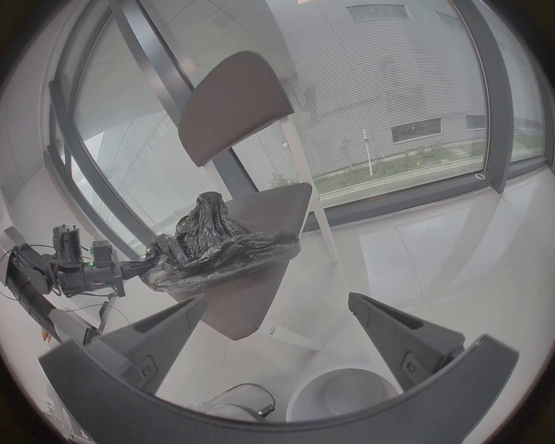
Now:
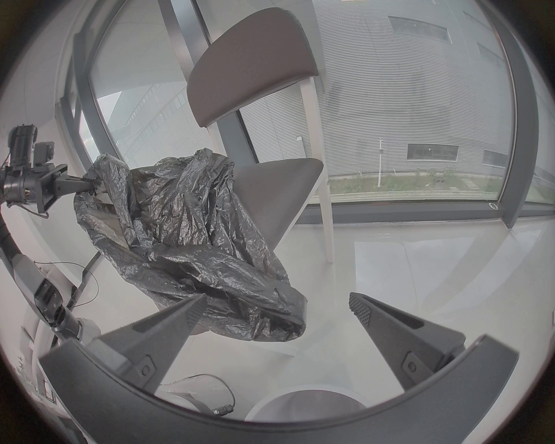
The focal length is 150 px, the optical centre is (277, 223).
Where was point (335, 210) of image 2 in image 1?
[331, 214]
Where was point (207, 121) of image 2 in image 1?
[203, 161]
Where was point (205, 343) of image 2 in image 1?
[238, 356]
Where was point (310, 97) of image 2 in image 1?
[290, 130]
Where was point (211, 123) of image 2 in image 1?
[207, 162]
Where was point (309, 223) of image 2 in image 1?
[310, 230]
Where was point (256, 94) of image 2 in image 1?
[243, 134]
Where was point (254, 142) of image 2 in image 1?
[247, 166]
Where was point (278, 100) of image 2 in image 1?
hidden
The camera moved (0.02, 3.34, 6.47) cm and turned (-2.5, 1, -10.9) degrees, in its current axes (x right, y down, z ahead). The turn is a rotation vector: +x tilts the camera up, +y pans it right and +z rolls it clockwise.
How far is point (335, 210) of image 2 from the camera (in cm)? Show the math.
In image 1: (331, 214)
Lens distortion: small
With the camera's turn undone = (331, 214) rotated by (2.5, -1, 10.9) degrees = (330, 218)
Parallax in y = 218 - 210 = 8 px, too small to triangulate
Estimated depth ≈ 69.8 cm
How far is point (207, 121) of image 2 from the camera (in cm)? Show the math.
In image 1: (203, 161)
Lens distortion: too large to triangulate
Estimated depth ≈ 36.6 cm
